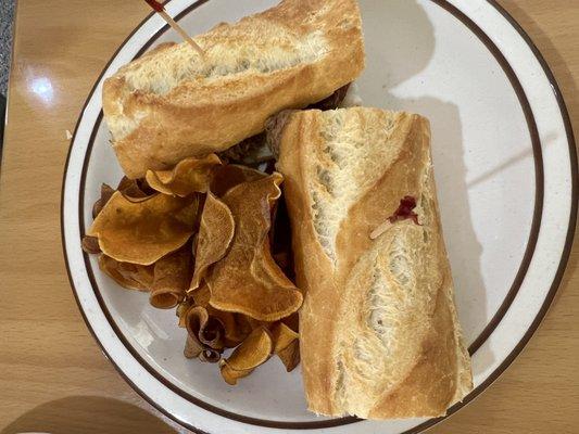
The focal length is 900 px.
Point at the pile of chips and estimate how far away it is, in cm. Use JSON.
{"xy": [204, 258], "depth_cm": 45.5}
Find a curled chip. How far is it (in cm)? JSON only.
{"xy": [252, 258], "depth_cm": 45.2}
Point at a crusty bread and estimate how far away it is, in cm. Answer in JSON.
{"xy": [366, 277], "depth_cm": 41.3}
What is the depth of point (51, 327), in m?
0.52
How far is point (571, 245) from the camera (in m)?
0.43
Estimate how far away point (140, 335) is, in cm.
49.4
